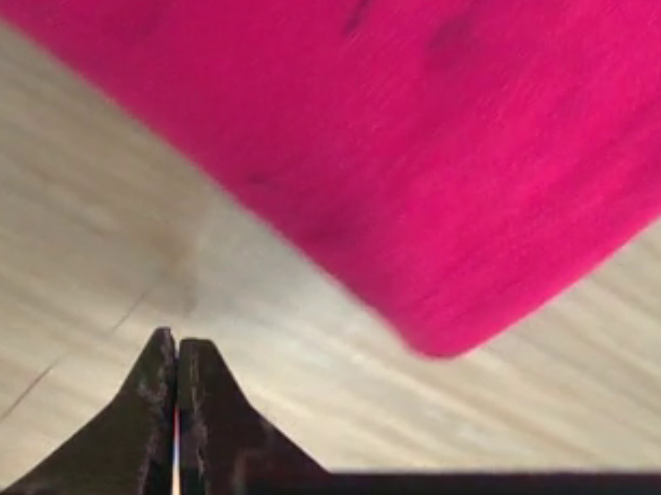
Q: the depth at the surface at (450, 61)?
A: about 0.143 metres
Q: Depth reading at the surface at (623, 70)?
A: about 0.147 metres
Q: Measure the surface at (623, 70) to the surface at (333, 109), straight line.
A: about 0.048 metres
